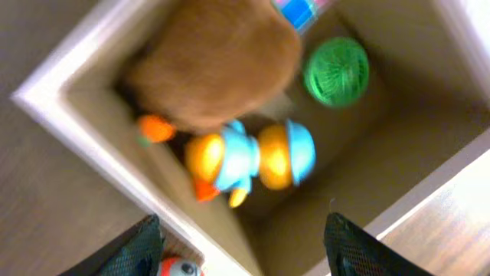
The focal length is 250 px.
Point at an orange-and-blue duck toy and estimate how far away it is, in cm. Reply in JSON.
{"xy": [228, 157], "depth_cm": 18.3}
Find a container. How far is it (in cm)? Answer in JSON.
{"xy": [396, 142], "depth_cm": 20.1}
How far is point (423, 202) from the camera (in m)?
0.15
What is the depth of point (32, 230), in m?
0.24
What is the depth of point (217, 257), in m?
0.15
